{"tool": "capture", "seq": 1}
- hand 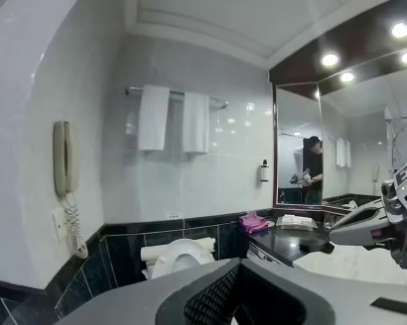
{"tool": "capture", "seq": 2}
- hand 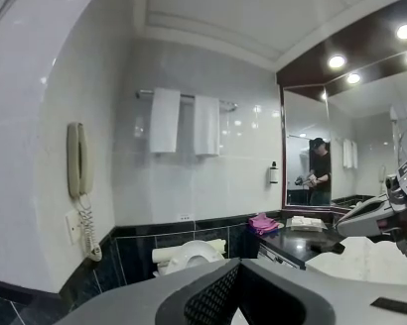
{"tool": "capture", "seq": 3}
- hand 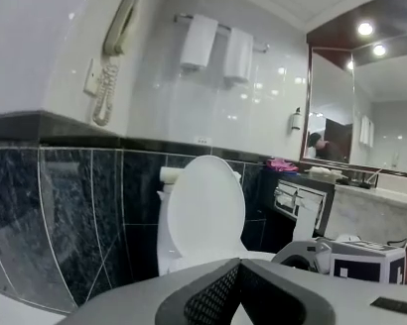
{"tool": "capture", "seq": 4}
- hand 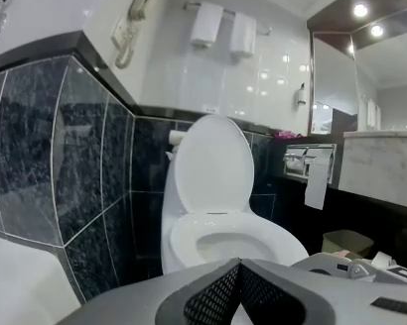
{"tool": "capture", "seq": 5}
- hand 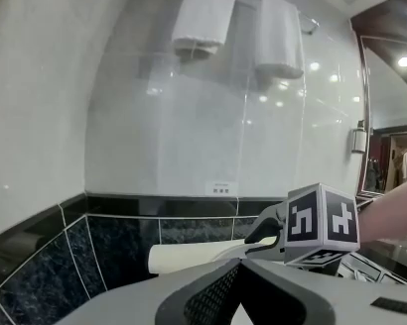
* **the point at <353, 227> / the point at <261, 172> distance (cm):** 36.5
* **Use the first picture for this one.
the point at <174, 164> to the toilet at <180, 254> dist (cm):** 49.2
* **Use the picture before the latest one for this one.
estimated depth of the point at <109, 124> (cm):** 53.0
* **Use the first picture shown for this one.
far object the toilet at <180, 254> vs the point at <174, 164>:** point at <174, 164>
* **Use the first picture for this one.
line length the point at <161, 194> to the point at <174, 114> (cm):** 47.9
